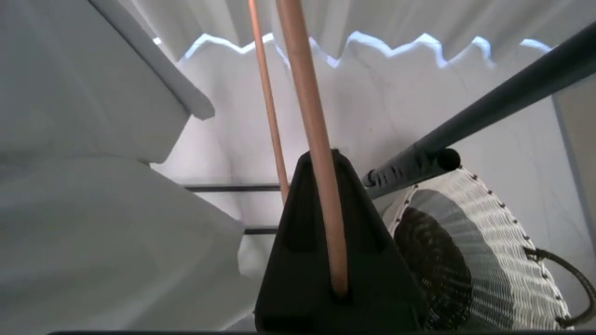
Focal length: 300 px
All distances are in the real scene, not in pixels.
Q1. How far is pixel (195, 27) from pixel (531, 53)?
A1. 1.299 m

Q2. Is the separation between pixel (220, 23) and the camera under 0.6 m?
A2. No

Q3. Note to self: check how much farther pixel (509, 251) is from the camera than pixel (444, 140).
A3. 0.356 m

Q4. please estimate depth for pixel (567, 218)
A4. 1.075 m

Q5. Quick one: depth of pixel (206, 30)?
A5. 1.098 m

Q6. Please report the distance between the lens and pixel (195, 27).
A6. 1.047 m

Q7. Is pixel (531, 53) more than 0.9 m from where the picture was taken?
A7. Yes

